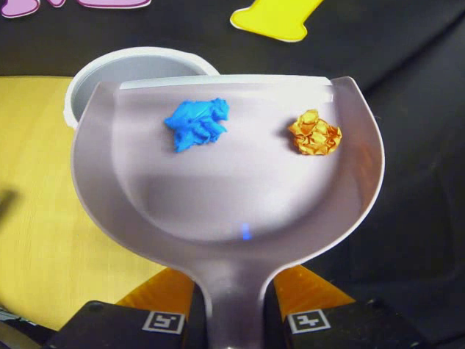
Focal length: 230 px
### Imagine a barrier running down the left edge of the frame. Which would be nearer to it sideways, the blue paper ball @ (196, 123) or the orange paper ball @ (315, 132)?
the blue paper ball

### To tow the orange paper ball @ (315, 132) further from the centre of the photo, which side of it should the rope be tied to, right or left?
right

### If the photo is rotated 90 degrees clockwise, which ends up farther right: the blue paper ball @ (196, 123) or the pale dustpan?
the blue paper ball

